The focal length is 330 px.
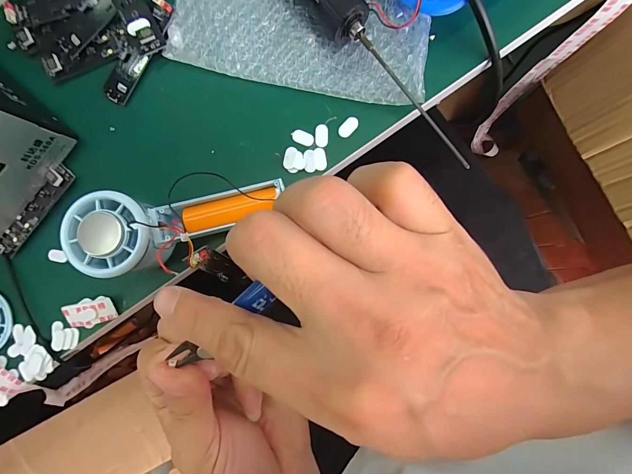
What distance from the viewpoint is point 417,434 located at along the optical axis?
108mm

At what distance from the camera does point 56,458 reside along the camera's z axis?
0.622 meters

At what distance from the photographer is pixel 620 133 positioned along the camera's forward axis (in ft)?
1.179

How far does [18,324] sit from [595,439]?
1.448 feet

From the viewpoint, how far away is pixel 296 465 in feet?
0.699

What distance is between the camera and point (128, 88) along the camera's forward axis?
0.931 ft

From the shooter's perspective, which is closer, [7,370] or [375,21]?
[375,21]

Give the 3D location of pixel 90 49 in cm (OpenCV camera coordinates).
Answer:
(-19.3, -16.1, 28.4)

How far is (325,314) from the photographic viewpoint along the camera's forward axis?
0.105 metres

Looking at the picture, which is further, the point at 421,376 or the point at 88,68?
the point at 88,68

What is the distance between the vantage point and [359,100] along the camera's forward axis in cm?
26.1

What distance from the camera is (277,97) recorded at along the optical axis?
271 millimetres

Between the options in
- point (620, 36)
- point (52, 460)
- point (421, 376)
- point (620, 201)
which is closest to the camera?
point (421, 376)

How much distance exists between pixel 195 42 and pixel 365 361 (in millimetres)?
287

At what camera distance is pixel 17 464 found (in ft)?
2.027

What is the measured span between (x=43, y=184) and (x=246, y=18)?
22.2cm

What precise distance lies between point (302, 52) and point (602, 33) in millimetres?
329

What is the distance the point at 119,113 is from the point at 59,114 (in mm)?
49

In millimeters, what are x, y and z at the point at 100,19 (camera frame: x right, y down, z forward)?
(-180, -182, 278)

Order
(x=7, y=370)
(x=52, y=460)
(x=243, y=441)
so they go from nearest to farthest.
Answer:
(x=243, y=441)
(x=7, y=370)
(x=52, y=460)

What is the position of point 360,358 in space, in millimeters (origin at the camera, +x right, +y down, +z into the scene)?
(14, 38, 103)

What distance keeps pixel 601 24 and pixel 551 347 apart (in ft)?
1.094

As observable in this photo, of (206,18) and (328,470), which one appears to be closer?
(206,18)
